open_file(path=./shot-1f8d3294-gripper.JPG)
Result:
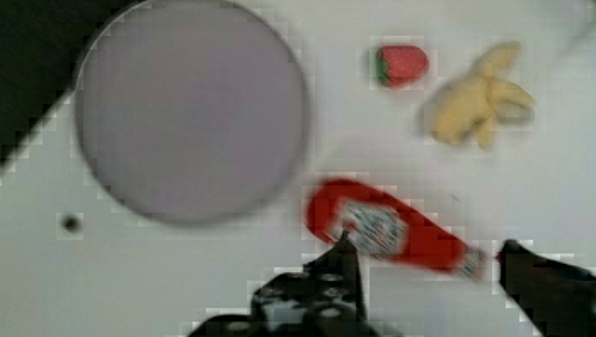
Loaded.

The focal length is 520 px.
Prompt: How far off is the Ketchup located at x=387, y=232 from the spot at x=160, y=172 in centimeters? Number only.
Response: 24.2

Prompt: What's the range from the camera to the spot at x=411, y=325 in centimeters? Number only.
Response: 57.2

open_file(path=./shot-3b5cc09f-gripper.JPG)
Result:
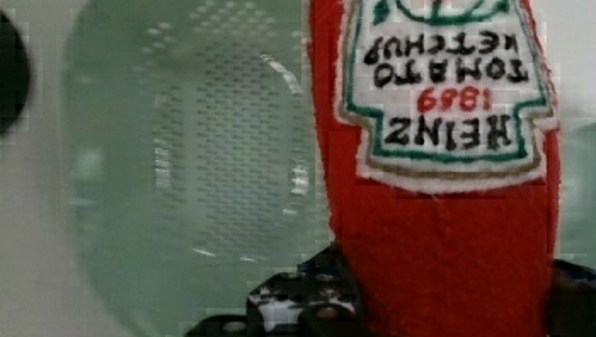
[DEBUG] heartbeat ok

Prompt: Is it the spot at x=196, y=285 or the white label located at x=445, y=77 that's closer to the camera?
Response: white label located at x=445, y=77

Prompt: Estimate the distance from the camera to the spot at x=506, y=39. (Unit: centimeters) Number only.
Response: 12.1

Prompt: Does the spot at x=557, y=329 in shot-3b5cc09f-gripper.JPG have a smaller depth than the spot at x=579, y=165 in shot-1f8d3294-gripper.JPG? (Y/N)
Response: Y

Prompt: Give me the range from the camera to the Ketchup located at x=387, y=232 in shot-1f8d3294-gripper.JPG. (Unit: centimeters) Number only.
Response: 54.6

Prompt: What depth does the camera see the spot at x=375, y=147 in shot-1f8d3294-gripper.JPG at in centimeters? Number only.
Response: 57.8

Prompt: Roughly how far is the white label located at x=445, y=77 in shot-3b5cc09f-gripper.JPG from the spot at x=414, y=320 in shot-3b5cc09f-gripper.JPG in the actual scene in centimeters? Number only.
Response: 5.7

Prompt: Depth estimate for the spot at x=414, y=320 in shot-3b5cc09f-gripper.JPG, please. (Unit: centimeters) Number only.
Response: 12.3

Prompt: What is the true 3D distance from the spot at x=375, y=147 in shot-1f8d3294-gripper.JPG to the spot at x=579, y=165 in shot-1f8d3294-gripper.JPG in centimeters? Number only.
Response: 23.0

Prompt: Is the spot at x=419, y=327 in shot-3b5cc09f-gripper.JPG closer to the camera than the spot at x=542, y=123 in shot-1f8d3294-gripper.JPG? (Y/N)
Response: Y

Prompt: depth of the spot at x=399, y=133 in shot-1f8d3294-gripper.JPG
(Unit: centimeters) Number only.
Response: 57.6

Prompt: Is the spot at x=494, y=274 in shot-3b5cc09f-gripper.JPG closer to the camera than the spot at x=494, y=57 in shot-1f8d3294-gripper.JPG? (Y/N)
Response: Y

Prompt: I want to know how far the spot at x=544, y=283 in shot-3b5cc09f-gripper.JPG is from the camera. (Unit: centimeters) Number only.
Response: 12.5

